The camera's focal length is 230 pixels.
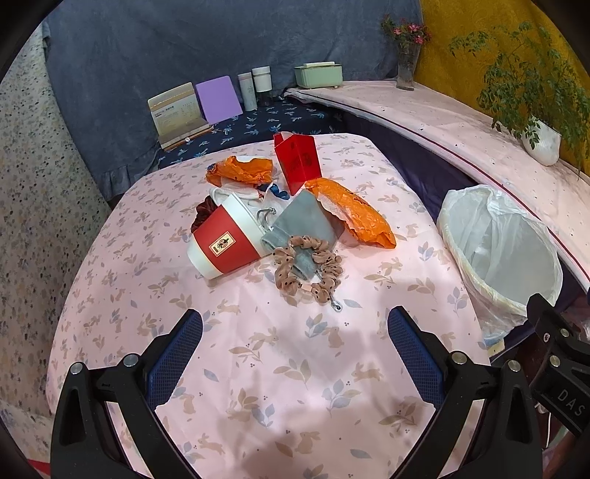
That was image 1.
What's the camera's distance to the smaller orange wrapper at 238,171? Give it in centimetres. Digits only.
26.5

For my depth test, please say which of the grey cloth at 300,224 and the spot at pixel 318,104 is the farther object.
spot at pixel 318,104

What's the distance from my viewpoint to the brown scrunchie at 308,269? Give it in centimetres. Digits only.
25.2

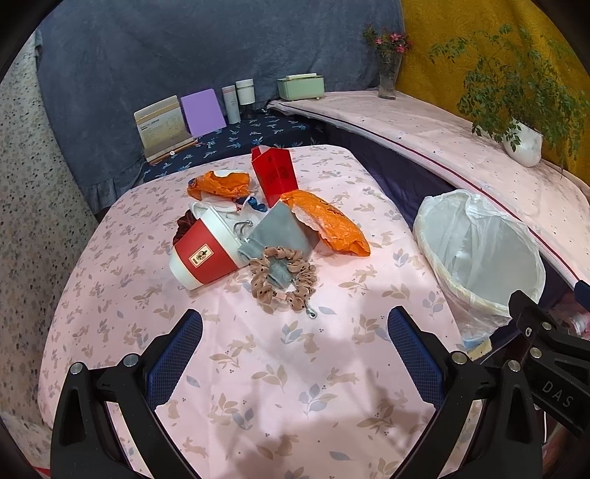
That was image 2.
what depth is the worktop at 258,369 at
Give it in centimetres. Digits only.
20.2

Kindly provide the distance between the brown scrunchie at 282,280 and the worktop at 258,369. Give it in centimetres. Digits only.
10.3

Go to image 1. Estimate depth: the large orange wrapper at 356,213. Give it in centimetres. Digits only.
25.7

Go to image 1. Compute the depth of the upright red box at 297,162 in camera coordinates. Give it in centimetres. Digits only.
35.3

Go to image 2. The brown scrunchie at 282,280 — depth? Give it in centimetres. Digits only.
25.9

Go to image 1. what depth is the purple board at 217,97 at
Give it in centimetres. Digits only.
81.2

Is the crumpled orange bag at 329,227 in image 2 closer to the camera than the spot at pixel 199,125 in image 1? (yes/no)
yes

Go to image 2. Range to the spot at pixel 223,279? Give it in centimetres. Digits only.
28.4

